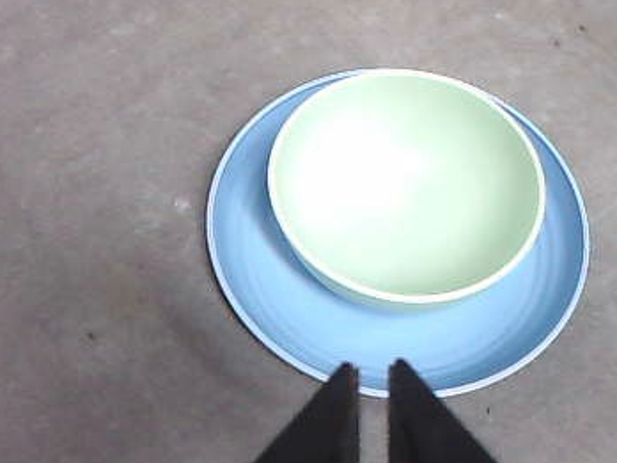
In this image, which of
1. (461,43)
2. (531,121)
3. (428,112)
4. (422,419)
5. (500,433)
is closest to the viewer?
(422,419)

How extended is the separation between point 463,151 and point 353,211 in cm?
7.1

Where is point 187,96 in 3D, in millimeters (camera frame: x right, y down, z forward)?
(-73, -81, 489)

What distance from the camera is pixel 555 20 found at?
52.6 centimetres

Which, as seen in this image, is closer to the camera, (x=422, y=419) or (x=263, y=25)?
(x=422, y=419)

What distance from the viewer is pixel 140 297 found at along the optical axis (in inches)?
16.67

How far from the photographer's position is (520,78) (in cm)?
50.0

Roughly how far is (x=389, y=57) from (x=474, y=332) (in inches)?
7.67

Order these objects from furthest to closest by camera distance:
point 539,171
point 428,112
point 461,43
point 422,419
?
point 461,43
point 428,112
point 539,171
point 422,419

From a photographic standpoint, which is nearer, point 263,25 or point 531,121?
point 531,121

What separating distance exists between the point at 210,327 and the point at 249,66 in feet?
0.57

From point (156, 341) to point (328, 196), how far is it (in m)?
0.12

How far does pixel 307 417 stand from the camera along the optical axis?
10.4 cm

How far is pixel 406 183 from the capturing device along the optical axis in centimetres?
44.9

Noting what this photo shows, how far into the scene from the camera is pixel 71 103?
484mm

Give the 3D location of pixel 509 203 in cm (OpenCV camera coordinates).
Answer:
(10.7, -1.5, 42.3)

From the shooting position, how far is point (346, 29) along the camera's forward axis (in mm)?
520

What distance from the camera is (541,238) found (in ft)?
1.41

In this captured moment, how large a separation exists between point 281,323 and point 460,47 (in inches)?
8.89

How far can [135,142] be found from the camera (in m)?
0.47

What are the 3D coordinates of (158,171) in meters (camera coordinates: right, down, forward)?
(-0.084, -0.034, 0.462)

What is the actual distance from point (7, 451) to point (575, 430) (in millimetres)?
265

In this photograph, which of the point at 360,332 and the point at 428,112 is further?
the point at 428,112
